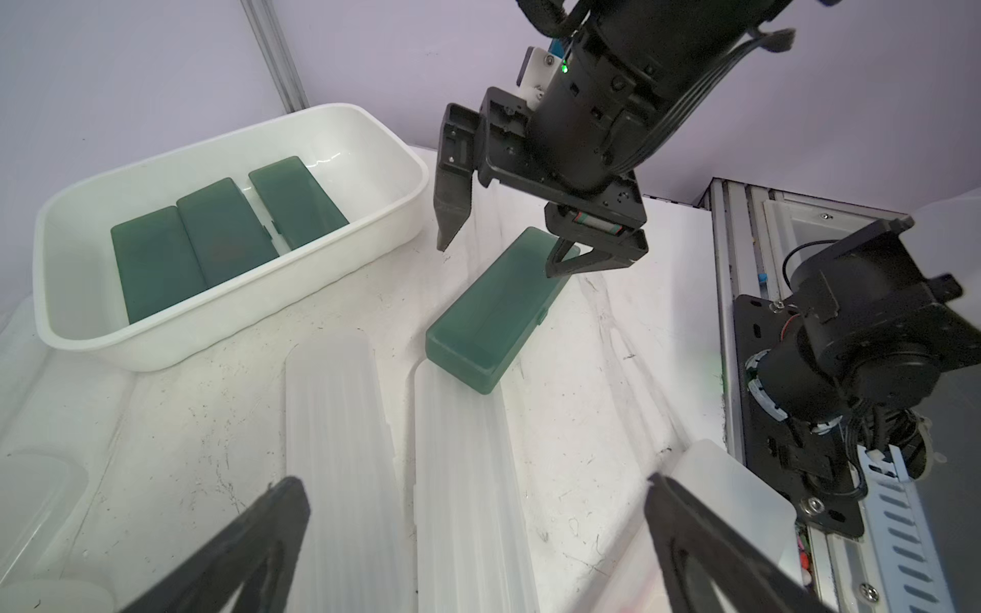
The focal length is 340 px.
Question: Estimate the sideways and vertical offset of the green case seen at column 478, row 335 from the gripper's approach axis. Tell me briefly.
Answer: Move the gripper 0.4 cm left and 6.8 cm down.

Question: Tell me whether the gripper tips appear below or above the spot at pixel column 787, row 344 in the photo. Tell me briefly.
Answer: In the photo, the gripper tips are below the spot at pixel column 787, row 344.

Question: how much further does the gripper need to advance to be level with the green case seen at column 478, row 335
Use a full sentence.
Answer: In the gripper's forward direction, the gap from the tips to the green case seen at column 478, row 335 measures 18.8 cm.

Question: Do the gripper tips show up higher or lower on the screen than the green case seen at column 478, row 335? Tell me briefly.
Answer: In the photo, the gripper tips appear lower than the green case seen at column 478, row 335.

